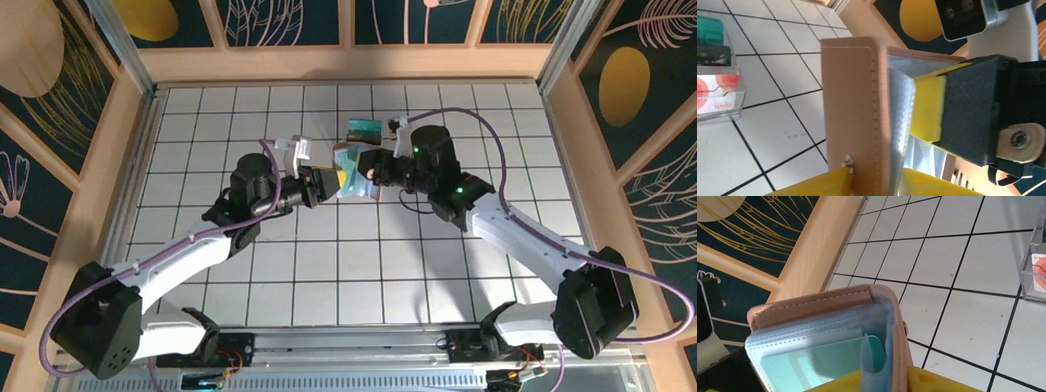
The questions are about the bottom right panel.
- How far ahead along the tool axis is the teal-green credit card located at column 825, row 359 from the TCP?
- 0.007 meters.
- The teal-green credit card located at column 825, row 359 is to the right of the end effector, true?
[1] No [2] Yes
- [1]
